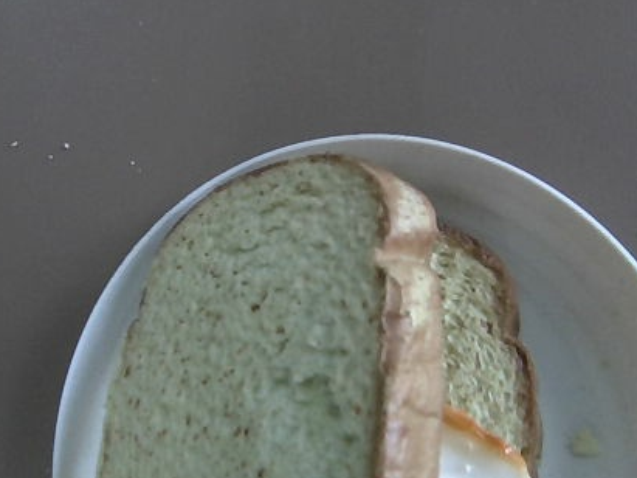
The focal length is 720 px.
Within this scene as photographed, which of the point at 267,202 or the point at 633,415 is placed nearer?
the point at 267,202

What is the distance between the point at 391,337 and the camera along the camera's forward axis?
0.144 m

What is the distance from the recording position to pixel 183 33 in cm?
29.4

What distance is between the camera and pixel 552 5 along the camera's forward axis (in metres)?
0.244

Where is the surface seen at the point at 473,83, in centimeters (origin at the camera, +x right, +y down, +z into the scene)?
(5.3, -5.4, 24.8)

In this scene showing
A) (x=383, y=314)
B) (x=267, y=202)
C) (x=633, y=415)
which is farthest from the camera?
(x=633, y=415)

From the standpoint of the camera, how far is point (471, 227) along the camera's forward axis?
22.3cm

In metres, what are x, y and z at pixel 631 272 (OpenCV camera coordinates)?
(0.085, 0.009, 0.197)

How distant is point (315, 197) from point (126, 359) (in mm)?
71

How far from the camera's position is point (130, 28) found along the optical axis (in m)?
0.304

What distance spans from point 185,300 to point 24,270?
0.145 metres

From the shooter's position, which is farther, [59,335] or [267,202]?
[59,335]

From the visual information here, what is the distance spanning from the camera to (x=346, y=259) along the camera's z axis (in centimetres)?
15.5

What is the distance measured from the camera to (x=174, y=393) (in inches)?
6.92

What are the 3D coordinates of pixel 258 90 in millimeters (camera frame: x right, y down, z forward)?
(-23, -57, 277)

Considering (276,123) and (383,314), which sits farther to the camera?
(276,123)

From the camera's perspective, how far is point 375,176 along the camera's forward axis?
158mm

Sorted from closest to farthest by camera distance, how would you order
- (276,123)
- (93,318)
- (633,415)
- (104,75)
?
1. (633,415)
2. (93,318)
3. (276,123)
4. (104,75)

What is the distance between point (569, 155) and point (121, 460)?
0.535ft

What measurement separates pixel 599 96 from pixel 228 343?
0.146 meters

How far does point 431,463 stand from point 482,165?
0.100m

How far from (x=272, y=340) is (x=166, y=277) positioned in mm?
45

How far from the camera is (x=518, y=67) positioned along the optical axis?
24.4 centimetres
